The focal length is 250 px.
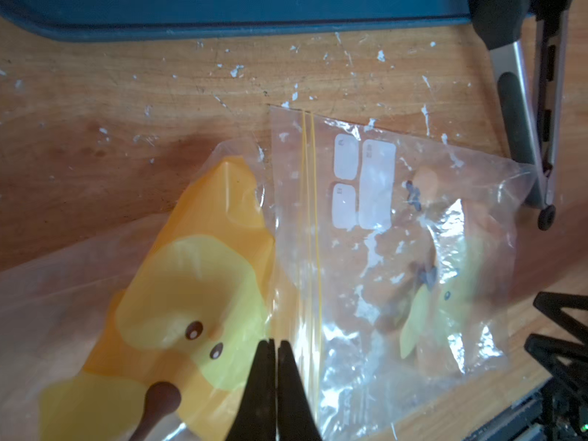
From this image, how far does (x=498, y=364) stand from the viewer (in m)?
0.249

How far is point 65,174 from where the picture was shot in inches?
4.07

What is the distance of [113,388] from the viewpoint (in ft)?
0.269

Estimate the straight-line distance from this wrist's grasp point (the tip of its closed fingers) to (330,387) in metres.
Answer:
0.098

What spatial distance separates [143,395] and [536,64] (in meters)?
0.340

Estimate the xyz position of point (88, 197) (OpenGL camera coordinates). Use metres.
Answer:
(-0.096, 0.010, -0.108)

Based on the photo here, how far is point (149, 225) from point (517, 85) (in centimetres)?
26.0

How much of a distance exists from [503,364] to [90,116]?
1.207ft

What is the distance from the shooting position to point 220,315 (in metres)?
0.101

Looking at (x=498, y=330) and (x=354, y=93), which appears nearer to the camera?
(x=354, y=93)

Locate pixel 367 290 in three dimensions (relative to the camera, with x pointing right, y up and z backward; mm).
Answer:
(50, -45, -177)

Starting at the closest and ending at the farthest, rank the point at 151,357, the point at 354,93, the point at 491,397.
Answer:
the point at 151,357 < the point at 354,93 < the point at 491,397

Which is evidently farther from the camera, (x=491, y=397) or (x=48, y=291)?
(x=491, y=397)

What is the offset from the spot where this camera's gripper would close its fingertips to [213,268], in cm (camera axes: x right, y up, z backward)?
(-2.6, 3.0, -0.1)

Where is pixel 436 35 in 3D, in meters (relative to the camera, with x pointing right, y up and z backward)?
(0.103, 0.127, -0.185)

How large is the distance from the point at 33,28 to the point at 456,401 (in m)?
0.357

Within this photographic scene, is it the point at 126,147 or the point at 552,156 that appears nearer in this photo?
the point at 126,147

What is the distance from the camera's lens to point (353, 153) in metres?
0.164

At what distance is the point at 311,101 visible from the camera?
0.490ft

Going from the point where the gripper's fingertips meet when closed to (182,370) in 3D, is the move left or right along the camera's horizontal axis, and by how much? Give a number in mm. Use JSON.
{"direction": "left", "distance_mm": 37}

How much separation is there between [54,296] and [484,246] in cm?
29.7

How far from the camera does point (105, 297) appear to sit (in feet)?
0.372

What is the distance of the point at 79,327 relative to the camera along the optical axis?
0.110 m

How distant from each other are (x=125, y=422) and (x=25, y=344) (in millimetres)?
65

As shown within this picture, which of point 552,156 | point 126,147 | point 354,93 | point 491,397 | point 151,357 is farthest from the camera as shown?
point 491,397

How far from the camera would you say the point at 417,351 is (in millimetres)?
202

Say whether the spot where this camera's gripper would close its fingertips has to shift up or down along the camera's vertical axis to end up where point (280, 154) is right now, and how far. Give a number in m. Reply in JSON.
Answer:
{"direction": "up", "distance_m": 0.084}
